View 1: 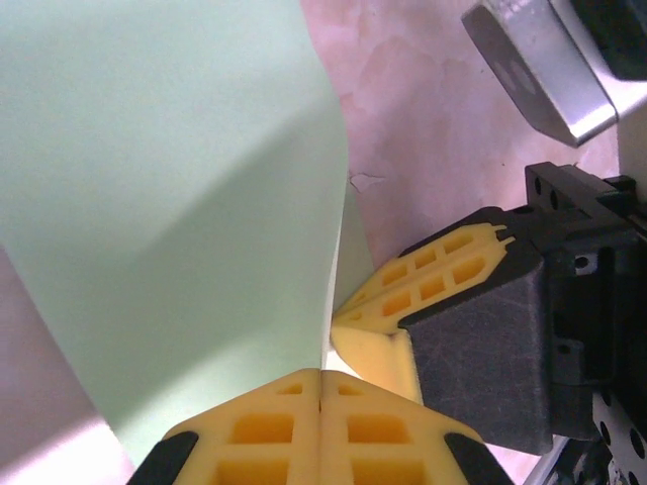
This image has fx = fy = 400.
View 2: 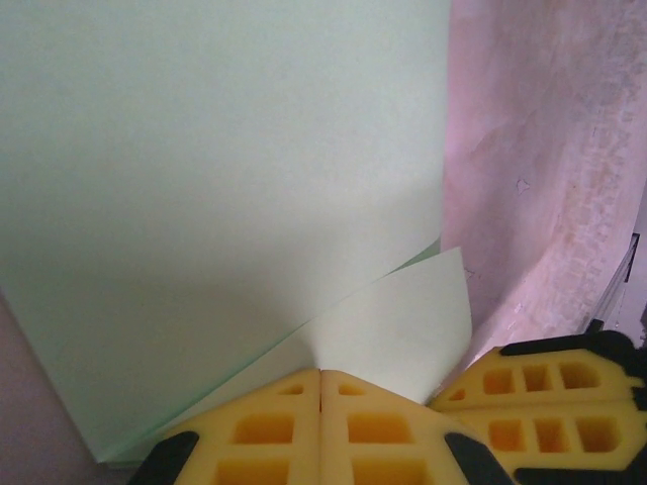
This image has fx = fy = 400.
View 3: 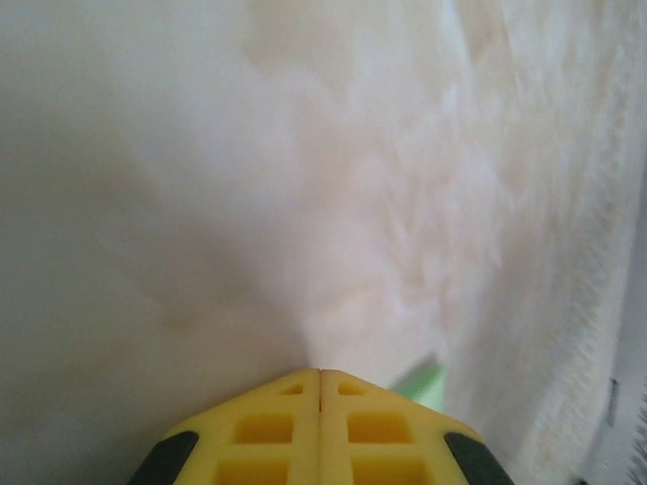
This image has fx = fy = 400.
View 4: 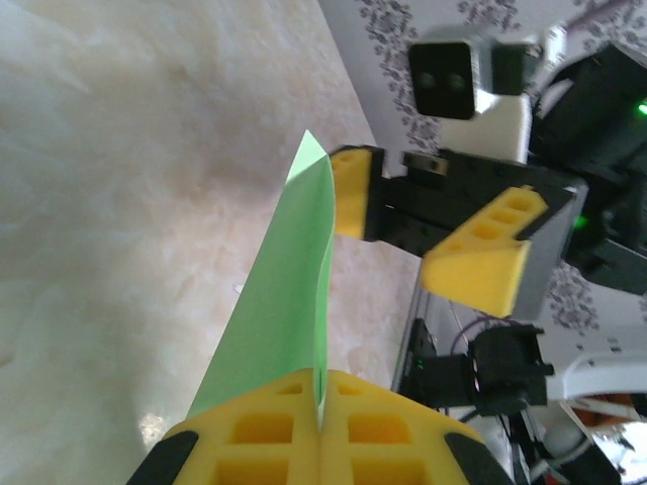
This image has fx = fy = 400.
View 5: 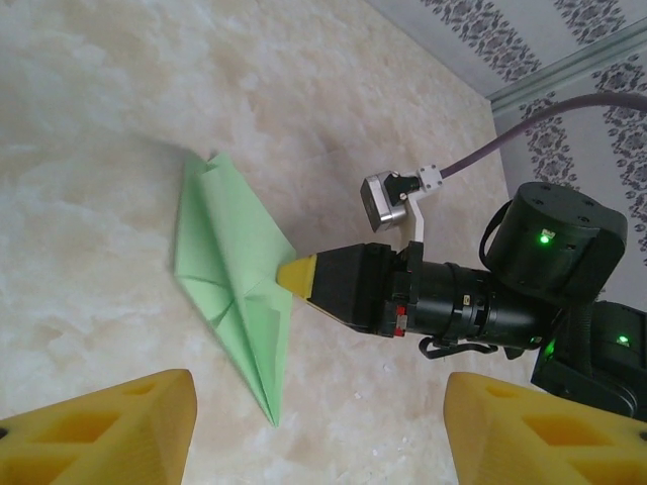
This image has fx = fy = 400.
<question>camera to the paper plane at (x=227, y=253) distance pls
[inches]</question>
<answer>From the lens, the paper plane at (x=227, y=253) is about 11.9 inches away.</answer>
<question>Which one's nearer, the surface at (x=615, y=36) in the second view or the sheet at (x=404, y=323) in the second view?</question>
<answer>The nearer to the camera, of the surface at (x=615, y=36) in the second view and the sheet at (x=404, y=323) in the second view, is the sheet at (x=404, y=323) in the second view.</answer>
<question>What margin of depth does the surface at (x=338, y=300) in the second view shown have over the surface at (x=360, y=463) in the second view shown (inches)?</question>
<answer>With the surface at (x=360, y=463) in the second view shown set to zero depth, the surface at (x=338, y=300) in the second view shown sits at 1.4 inches.</answer>
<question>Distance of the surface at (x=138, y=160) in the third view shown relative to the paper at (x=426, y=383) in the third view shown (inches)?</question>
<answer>The distance of the paper at (x=426, y=383) in the third view shown from the surface at (x=138, y=160) in the third view shown is about 4.8 inches.</answer>
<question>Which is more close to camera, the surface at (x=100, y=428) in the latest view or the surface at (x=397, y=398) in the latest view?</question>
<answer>Looking at the surface at (x=100, y=428) in the latest view and the surface at (x=397, y=398) in the latest view, what sits nearer the lens is the surface at (x=100, y=428) in the latest view.</answer>
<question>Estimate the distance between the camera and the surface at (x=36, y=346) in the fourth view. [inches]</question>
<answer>Measured from the camera, the surface at (x=36, y=346) in the fourth view is 6.1 inches away.</answer>
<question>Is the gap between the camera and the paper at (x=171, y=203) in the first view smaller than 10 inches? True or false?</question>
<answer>true</answer>
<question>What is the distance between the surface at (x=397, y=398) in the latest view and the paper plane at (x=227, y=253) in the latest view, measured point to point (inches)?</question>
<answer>From the surface at (x=397, y=398) in the latest view to the paper plane at (x=227, y=253) in the latest view it is 9.4 inches.</answer>
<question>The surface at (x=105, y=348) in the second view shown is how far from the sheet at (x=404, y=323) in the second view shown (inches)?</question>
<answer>A string stretched from the sheet at (x=404, y=323) in the second view shown to the surface at (x=105, y=348) in the second view shown would measure 3.3 inches.</answer>
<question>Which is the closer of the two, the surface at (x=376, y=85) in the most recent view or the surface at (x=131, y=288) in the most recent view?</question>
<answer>Depth-wise, of the surface at (x=376, y=85) in the most recent view and the surface at (x=131, y=288) in the most recent view, the nearer is the surface at (x=131, y=288) in the most recent view.</answer>
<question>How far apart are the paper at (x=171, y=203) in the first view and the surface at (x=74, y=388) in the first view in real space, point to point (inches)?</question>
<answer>Between the paper at (x=171, y=203) in the first view and the surface at (x=74, y=388) in the first view, the distance is 2.0 inches.</answer>
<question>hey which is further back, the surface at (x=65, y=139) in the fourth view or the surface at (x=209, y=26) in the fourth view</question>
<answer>Of the surface at (x=65, y=139) in the fourth view and the surface at (x=209, y=26) in the fourth view, the one sitting further away is the surface at (x=209, y=26) in the fourth view.</answer>
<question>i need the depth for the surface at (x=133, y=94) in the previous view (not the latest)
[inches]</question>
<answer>The camera sees the surface at (x=133, y=94) in the previous view (not the latest) at a depth of 9.1 inches.</answer>
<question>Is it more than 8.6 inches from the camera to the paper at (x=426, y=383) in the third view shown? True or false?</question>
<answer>false</answer>
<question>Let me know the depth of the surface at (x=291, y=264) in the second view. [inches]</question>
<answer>Judging by eye, the surface at (x=291, y=264) in the second view is 3.1 inches from the camera.</answer>
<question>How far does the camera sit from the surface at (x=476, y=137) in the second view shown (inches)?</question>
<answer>The camera is separated from the surface at (x=476, y=137) in the second view shown by 5.0 inches.</answer>
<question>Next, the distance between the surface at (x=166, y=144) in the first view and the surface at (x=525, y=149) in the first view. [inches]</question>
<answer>The actual distance between the surface at (x=166, y=144) in the first view and the surface at (x=525, y=149) in the first view is close to 7.2 inches.</answer>
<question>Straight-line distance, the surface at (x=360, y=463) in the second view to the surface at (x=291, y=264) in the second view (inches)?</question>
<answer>Between the surface at (x=360, y=463) in the second view and the surface at (x=291, y=264) in the second view, the distance is 1.5 inches.</answer>
